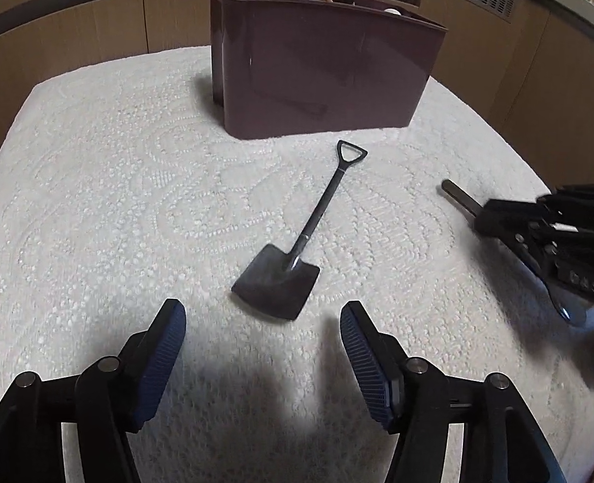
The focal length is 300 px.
proximity winner the surface at (205, 111) vs the surface at (424, 376) ... The surface at (424, 376).
the surface at (181, 204) z-depth ... 0.17 m.
larger camera distance the surface at (28, 222) or the surface at (190, 406) ... The surface at (28, 222).
the surface at (193, 143) depth from viewpoint ... 0.20 m.
dist the surface at (148, 289) to the surface at (205, 111) ... 0.16 m.
dist the surface at (28, 222) to the surface at (190, 406) ... 0.15 m.
